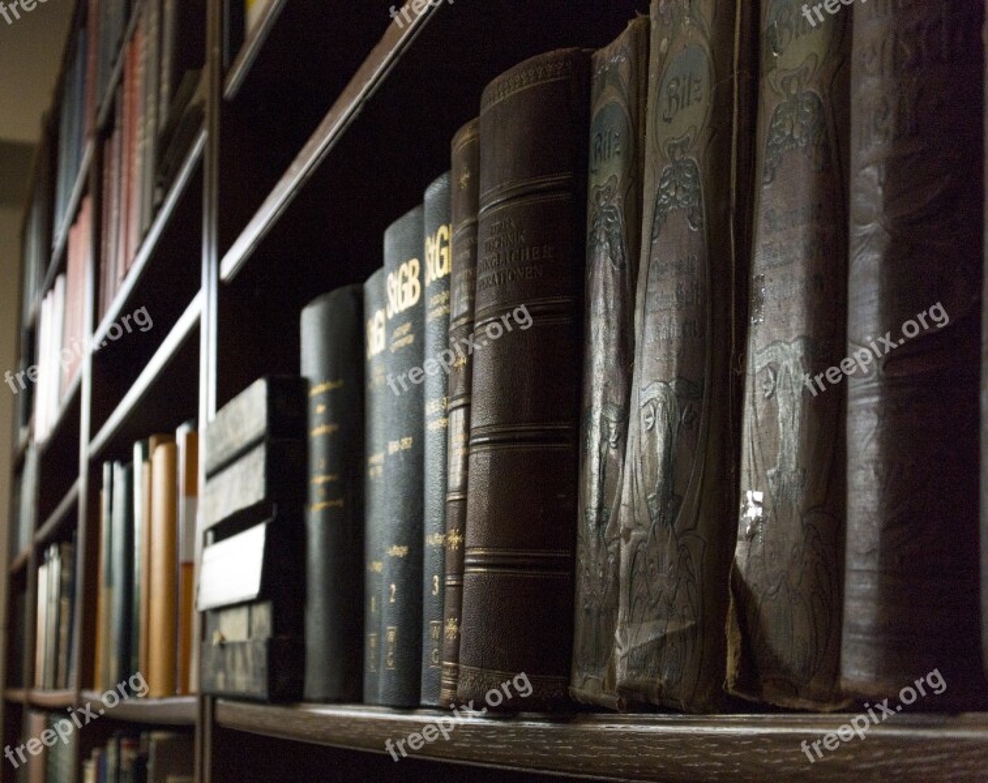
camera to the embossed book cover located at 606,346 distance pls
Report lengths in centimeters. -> Approximately 75.7cm.
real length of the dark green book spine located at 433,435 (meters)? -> 0.241m or so.
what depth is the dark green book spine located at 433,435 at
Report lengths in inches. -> Depth: 34.9in.
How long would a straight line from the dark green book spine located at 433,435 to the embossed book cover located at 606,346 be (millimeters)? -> ~152mm
